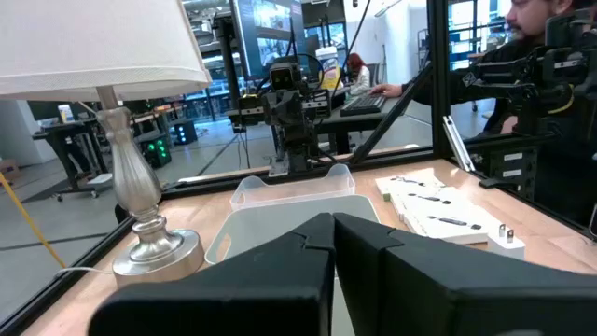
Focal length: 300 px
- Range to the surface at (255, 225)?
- Depth: 45.5 cm.
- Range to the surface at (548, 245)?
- Depth: 38.4 cm.
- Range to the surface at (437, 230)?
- Depth: 43.6 cm.
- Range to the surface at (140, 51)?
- Depth: 31.4 cm.
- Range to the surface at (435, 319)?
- Depth: 4.4 cm.
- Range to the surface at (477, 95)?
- Depth: 76.0 cm.
